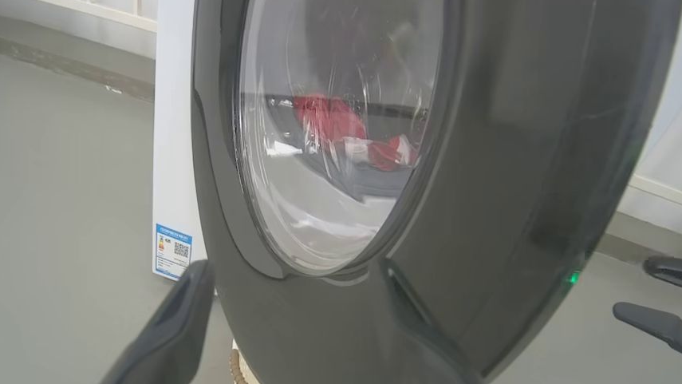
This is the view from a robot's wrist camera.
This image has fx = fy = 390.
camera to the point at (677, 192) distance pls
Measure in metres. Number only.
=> 1.319
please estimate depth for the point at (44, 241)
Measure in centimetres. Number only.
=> 66.5
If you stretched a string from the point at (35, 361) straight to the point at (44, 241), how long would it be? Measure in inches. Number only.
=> 10.6
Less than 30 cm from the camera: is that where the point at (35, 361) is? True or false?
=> false
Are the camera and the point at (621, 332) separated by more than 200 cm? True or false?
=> false
